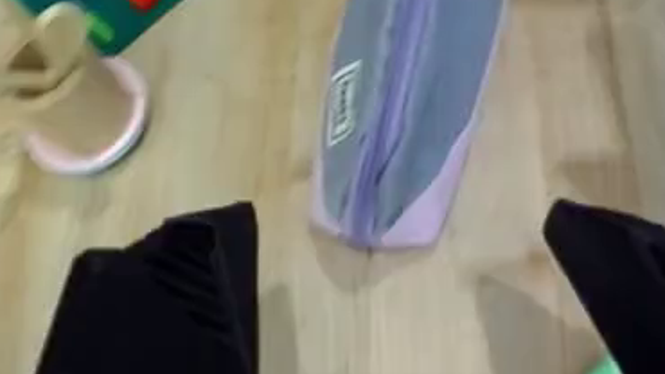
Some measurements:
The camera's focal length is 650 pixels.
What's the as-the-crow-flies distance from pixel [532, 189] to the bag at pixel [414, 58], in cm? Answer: 11.7 centimeters
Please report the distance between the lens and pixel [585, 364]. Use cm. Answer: 32.6 centimeters
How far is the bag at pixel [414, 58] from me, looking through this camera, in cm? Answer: 28.8 centimeters
